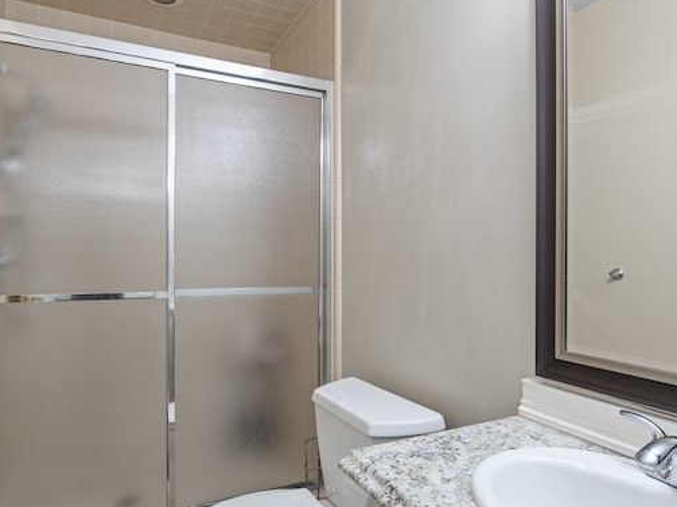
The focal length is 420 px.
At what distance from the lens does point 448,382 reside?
49.6 inches

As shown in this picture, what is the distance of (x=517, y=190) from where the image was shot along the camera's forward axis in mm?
1067

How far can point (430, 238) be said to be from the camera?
1.34 m

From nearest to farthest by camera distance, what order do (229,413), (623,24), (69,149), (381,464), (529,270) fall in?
(381,464) → (623,24) → (529,270) → (69,149) → (229,413)

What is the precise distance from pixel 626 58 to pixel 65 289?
1738mm

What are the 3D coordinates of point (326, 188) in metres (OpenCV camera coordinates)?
(-0.06, -0.30, 1.96)

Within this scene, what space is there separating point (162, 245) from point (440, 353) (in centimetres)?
111

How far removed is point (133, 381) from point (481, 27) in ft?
5.43

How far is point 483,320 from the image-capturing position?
115cm

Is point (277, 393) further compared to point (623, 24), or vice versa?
point (277, 393)

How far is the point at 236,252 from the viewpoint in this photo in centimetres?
177

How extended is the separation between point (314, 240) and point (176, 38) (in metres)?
1.53

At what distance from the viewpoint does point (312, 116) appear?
1.95 metres

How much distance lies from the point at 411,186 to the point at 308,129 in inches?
28.5

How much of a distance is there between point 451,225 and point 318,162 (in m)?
0.89

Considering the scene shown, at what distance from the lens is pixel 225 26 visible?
233 centimetres

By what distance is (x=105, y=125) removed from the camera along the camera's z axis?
1.55 metres

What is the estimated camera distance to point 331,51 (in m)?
1.95

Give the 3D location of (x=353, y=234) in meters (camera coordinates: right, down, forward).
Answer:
(0.06, -0.08, 1.81)

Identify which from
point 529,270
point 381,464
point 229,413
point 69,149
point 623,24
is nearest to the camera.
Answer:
point 381,464

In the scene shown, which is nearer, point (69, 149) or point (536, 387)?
point (536, 387)

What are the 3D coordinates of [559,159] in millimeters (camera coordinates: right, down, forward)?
(474, -203, 957)

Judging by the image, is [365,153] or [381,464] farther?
[365,153]
